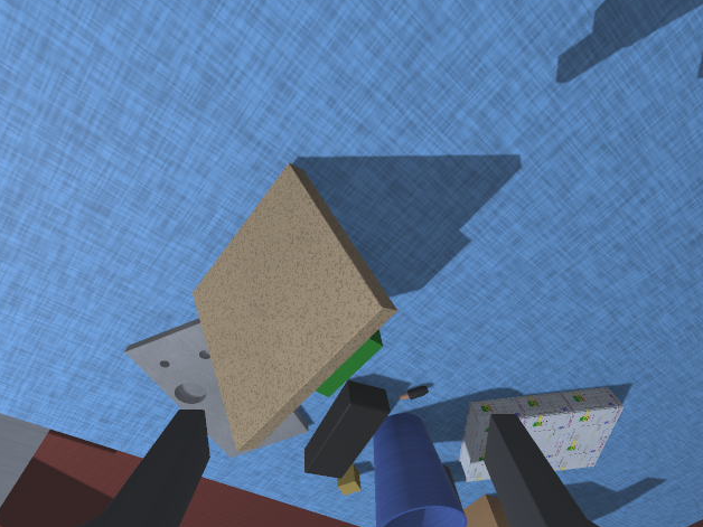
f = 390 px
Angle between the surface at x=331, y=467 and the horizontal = 0°
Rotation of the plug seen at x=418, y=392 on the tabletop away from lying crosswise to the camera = 20°
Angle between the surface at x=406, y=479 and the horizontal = 83°
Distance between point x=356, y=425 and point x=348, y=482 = 12.4 centimetres
